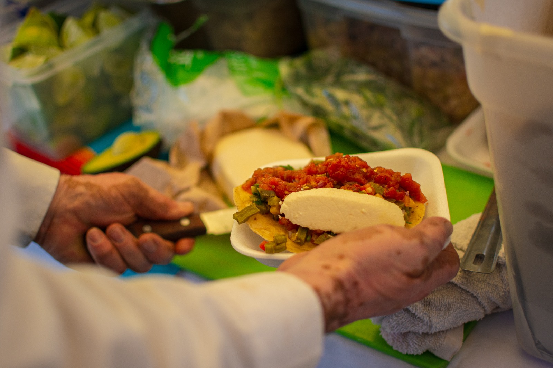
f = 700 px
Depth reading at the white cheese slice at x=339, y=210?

53.2 centimetres.

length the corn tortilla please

14.0 centimetres.

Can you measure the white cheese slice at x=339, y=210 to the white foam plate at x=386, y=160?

9.2 centimetres.

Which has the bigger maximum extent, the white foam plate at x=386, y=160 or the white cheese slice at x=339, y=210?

The white foam plate.

